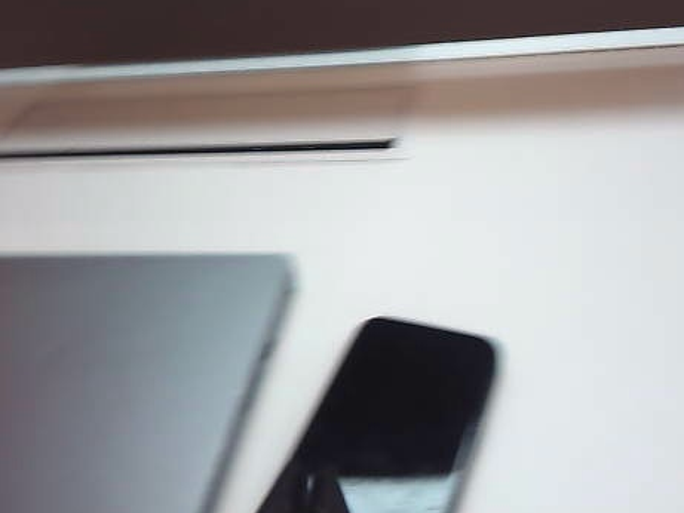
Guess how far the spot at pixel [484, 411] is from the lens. 320 mm
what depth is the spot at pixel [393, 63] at 623 mm
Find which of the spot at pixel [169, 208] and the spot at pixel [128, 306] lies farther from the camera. the spot at pixel [169, 208]
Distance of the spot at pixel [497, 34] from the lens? 565 mm
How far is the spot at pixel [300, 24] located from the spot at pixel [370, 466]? 421 mm
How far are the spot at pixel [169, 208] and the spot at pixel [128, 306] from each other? 122 mm
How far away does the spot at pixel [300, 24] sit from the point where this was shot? 597 mm
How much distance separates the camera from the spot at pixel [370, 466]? 308 mm
